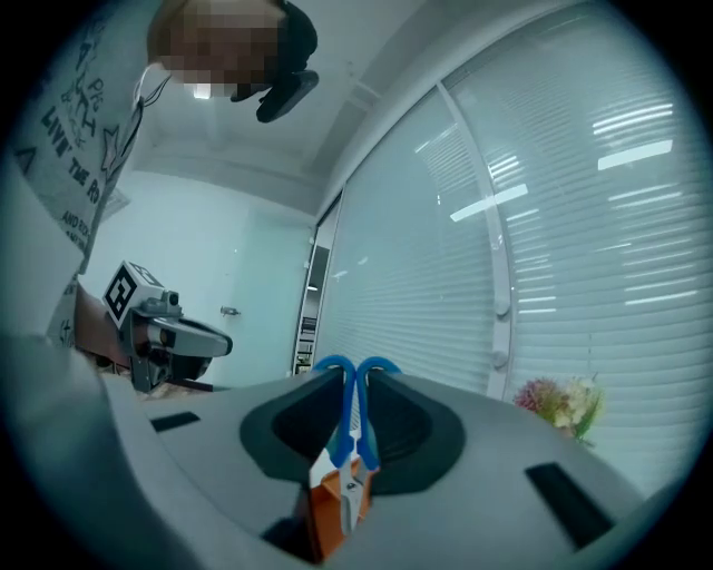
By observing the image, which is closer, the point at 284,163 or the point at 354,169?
the point at 354,169

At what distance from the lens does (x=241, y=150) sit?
75.19 inches

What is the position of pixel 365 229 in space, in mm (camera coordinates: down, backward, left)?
(-307, -918, -45)

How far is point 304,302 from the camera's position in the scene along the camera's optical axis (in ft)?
6.76

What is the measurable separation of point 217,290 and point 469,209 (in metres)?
2.29

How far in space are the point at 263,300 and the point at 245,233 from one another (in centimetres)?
87.8

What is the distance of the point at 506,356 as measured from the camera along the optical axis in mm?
237

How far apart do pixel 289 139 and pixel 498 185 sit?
2.97 metres

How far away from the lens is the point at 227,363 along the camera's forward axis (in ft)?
4.97

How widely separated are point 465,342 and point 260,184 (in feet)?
9.33

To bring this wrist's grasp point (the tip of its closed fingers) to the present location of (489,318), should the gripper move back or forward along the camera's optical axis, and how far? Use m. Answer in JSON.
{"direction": "forward", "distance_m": 0.204}

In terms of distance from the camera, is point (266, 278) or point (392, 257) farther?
point (266, 278)

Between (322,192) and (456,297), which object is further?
(322,192)

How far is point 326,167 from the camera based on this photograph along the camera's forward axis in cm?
245.0

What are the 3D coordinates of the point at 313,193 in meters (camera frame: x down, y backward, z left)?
(-1.421, -2.380, 0.690)

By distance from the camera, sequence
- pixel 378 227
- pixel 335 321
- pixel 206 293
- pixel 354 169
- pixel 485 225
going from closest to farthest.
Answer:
pixel 485 225, pixel 378 227, pixel 335 321, pixel 354 169, pixel 206 293

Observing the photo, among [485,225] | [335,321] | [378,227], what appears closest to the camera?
[485,225]

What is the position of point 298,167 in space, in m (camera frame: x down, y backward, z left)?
(-1.905, -2.325, 0.976)

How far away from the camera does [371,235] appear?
850mm

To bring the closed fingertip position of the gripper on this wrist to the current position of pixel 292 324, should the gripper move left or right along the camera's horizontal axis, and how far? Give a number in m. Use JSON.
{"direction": "left", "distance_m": 0.800}

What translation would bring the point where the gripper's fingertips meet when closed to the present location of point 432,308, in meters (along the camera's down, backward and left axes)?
(0.018, -0.346, -0.221)

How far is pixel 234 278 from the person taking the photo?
1706mm

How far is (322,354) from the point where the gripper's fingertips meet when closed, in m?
1.06

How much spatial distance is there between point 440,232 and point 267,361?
212.4cm

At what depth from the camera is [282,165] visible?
7.256 ft

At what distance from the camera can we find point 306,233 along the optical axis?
2.21 metres

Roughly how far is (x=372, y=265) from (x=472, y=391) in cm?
61.7
